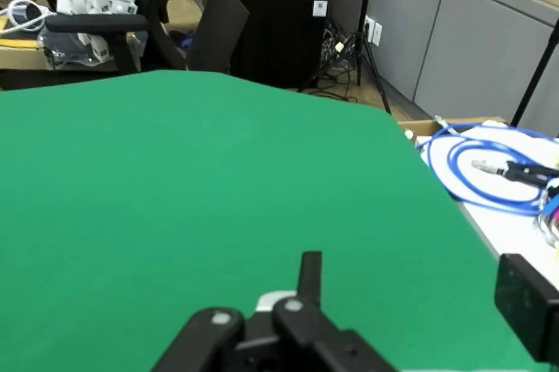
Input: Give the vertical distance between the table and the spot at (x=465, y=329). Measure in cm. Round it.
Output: roughly 0 centimeters
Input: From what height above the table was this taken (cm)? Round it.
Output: roughly 34 centimeters
